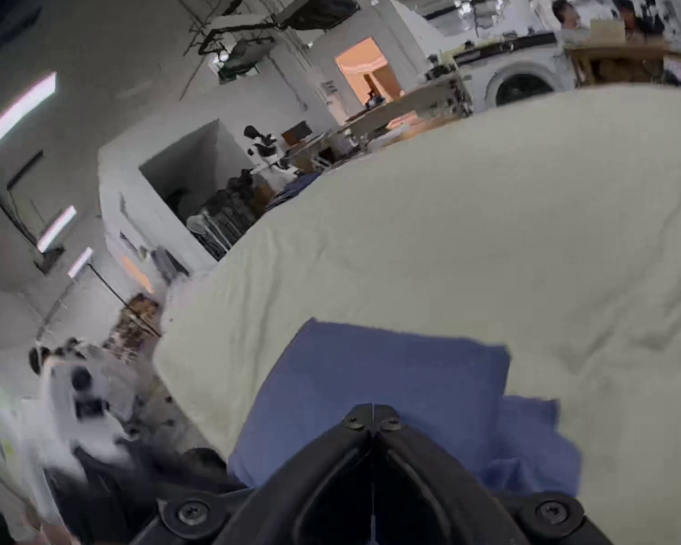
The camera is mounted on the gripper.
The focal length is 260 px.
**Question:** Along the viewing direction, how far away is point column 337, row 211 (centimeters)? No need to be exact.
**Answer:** 60 centimeters.

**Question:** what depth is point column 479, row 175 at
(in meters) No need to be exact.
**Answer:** 0.36 meters.

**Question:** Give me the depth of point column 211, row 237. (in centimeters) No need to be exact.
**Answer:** 418 centimeters.

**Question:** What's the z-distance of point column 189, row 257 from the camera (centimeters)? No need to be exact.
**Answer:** 379 centimeters.

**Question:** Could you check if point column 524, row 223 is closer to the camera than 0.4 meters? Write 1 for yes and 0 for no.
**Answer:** 1

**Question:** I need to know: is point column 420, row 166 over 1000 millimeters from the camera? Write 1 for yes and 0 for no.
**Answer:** 0

